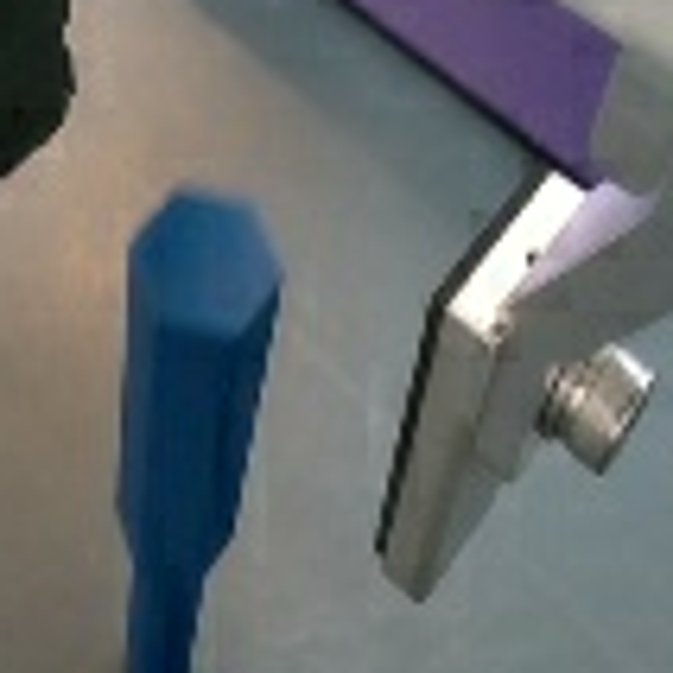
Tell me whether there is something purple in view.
Yes, there is a flat purple piece near the top.

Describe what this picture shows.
A blue object with a faceted, roughly hexagonal end stands out against a greyish surface, with a silvery metal part bearing a screw-like knob on the right, a flat purple piece at the top and a dark shape in the upper left corner.

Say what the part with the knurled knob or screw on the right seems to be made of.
Silvery metal

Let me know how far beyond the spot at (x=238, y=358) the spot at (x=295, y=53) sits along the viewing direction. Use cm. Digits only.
18.9

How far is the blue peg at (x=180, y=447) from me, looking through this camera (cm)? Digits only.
15.6

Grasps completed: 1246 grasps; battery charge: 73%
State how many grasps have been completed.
1246 grasps have been completed.

